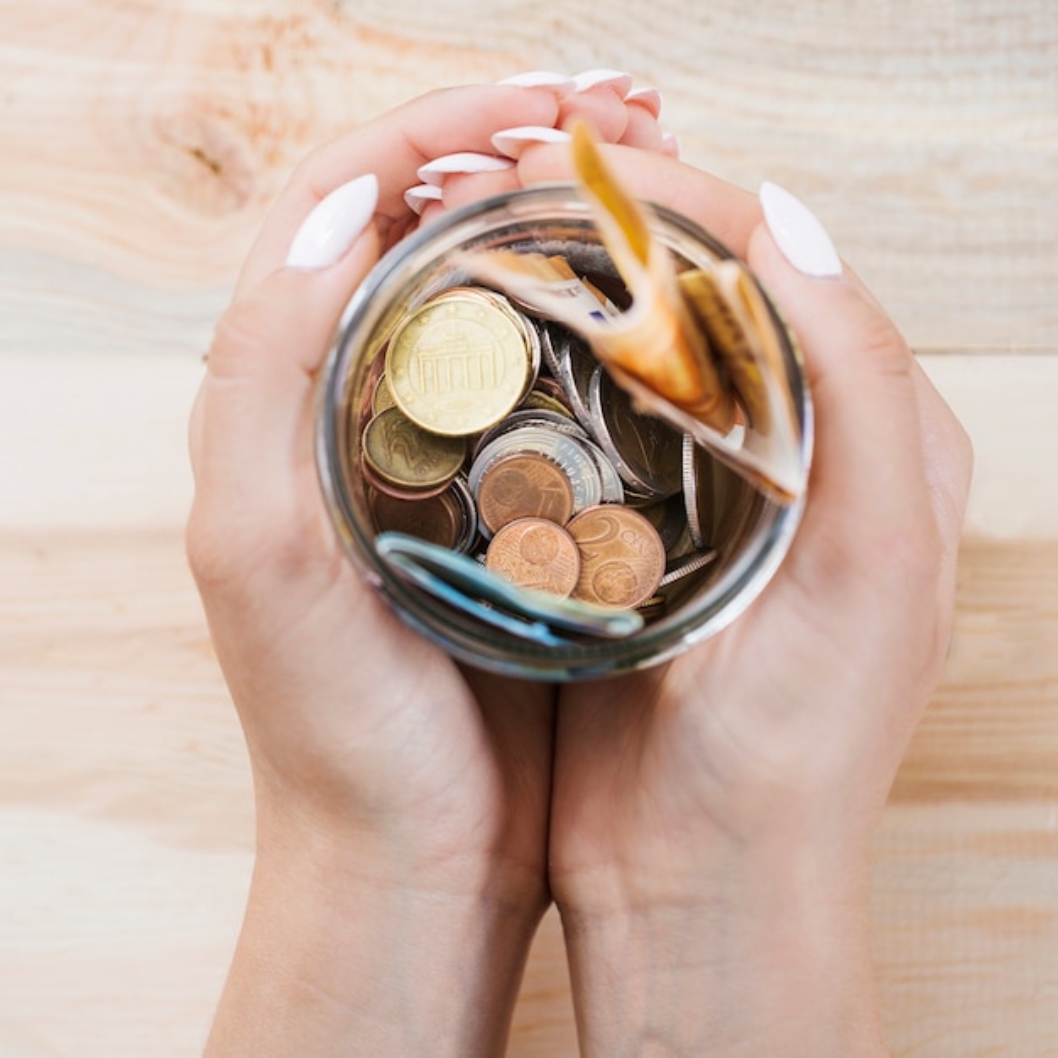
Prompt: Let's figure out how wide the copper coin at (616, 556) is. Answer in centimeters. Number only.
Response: 1.8

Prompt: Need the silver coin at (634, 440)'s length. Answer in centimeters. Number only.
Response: 2.5

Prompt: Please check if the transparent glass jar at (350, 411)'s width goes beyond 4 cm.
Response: Yep.

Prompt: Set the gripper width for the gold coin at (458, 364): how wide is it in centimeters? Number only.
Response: 2.5

